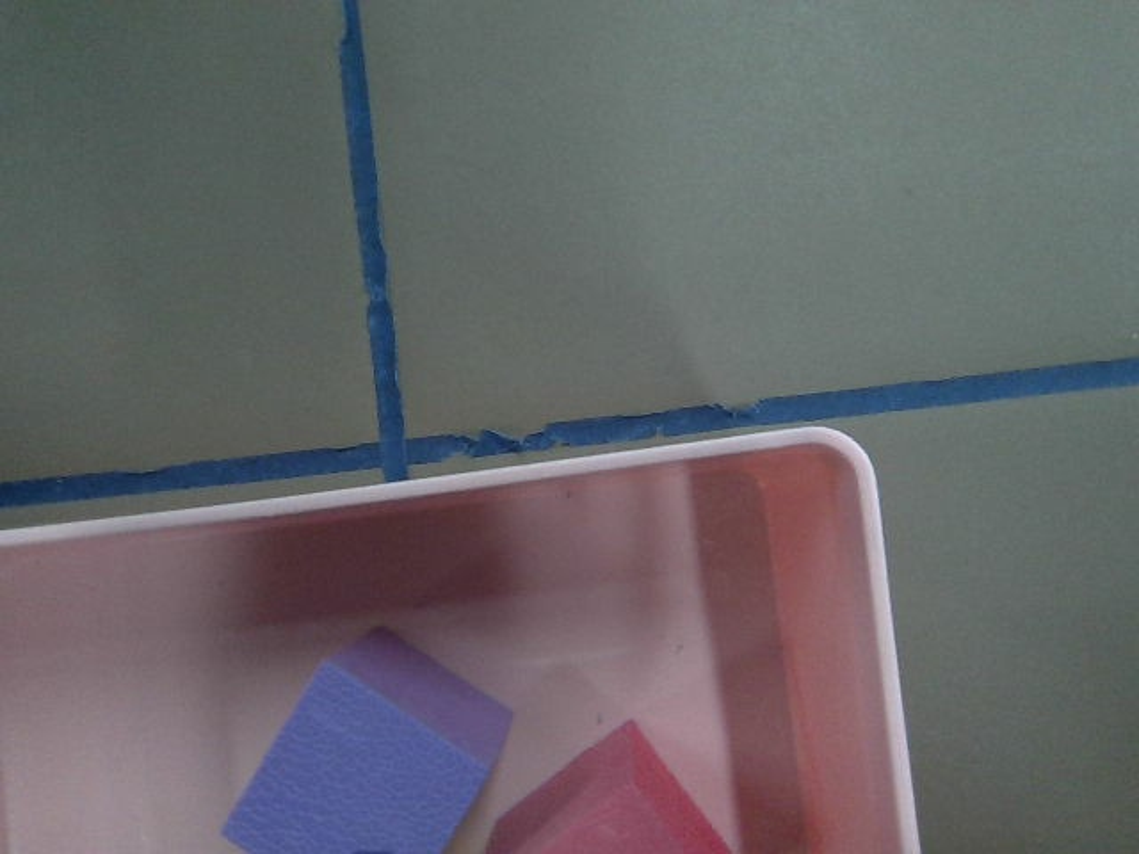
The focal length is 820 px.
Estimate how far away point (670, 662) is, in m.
0.30
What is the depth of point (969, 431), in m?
0.30
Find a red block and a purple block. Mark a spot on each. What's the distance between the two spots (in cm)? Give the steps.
Red block: at (614, 801), depth ≈ 24.4 cm
Purple block: at (381, 757), depth ≈ 24.9 cm
Difference across the image ≈ 7.1 cm
Depth difference = 24.9 - 24.4 = 0.5 cm
Distance = sqrt(difference across the image^2 + depth difference^2) = sqrt(7.1^2 + 0.5^2) = 7.1 cm
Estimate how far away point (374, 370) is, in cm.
31.8
